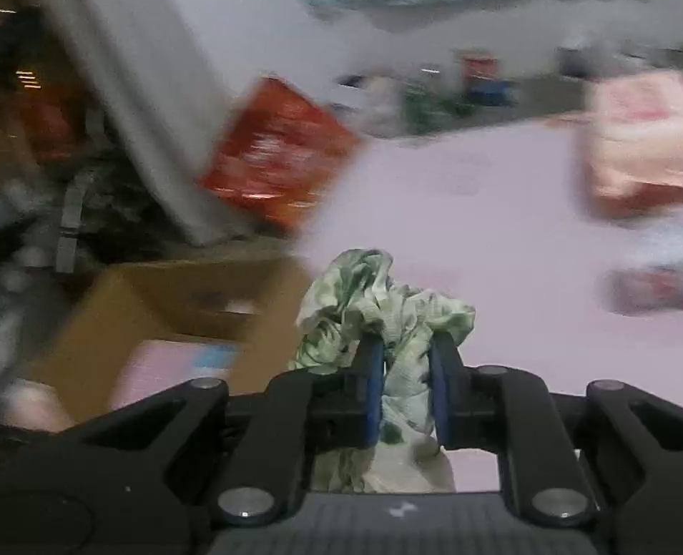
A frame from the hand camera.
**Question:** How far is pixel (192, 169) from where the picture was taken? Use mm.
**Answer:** I'd estimate 1597 millimetres.

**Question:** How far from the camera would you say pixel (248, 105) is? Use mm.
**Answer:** It's roughly 1483 millimetres from the lens.

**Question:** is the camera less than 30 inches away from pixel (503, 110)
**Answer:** no

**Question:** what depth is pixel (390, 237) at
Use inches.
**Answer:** Roughly 21.7 inches from the viewpoint.

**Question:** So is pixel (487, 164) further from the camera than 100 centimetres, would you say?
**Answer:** no

